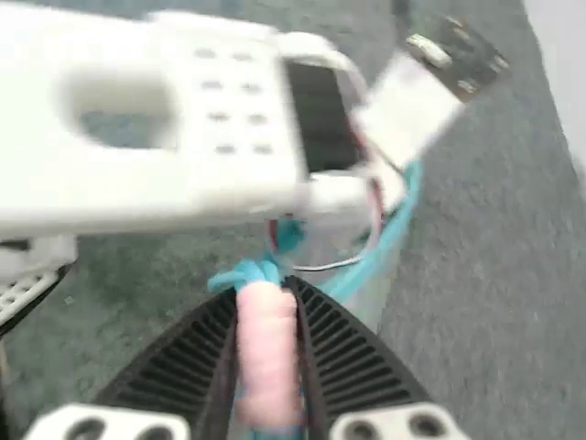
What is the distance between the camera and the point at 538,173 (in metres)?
0.469

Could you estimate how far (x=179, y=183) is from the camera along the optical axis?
11.1cm

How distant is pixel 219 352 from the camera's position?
98 mm

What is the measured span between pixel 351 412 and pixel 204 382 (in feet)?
0.102

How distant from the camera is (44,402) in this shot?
27.8 cm

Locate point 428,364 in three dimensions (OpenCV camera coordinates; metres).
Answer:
(0.114, 0.130, 0.376)

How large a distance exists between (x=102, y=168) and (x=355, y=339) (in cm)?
7.5

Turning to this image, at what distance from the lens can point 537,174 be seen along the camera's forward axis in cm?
46.8

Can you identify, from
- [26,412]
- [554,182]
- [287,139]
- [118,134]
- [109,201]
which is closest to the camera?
[109,201]

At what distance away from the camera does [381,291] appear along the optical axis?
1.237 feet

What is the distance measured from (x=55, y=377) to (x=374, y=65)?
38.7 centimetres

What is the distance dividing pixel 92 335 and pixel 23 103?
24.1 centimetres

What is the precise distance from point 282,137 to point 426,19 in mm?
412

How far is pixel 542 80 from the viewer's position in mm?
496

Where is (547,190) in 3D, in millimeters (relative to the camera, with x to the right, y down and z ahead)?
(276, -34, 468)

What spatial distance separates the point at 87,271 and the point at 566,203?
492 mm

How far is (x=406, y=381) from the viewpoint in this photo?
86 millimetres

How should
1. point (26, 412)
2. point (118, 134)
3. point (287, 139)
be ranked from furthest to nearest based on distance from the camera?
point (118, 134) → point (26, 412) → point (287, 139)

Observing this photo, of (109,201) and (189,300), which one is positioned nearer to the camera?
(109,201)

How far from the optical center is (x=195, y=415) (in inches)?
3.08

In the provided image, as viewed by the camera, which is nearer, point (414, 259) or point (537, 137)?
point (414, 259)

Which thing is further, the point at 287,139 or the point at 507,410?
the point at 507,410

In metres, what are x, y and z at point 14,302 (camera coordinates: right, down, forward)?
(-0.192, 0.055, 0.276)
